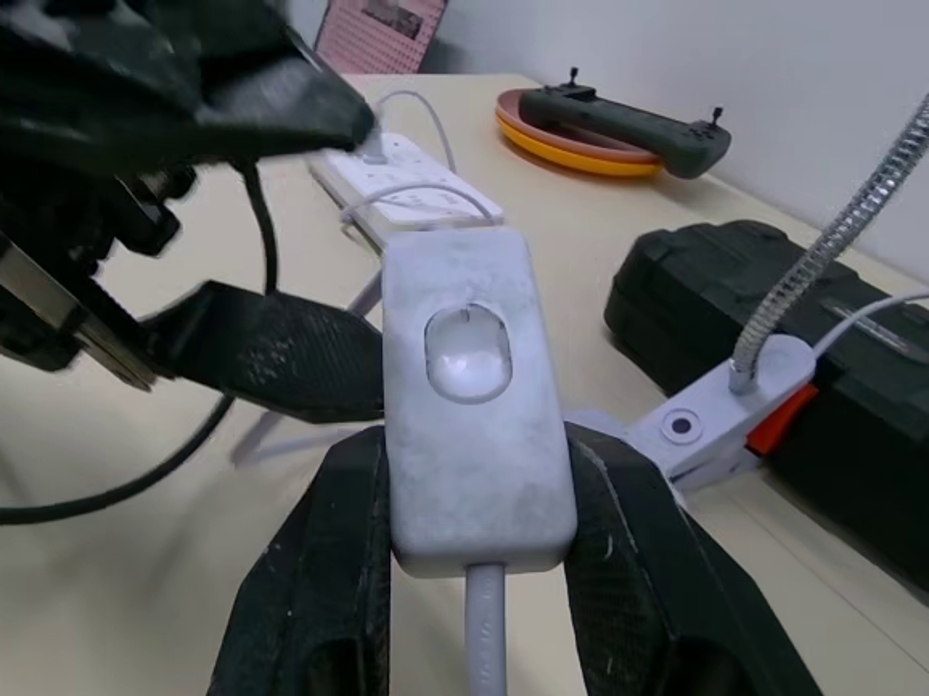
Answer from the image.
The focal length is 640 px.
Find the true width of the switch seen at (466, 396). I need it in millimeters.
24
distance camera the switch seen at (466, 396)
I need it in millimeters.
89
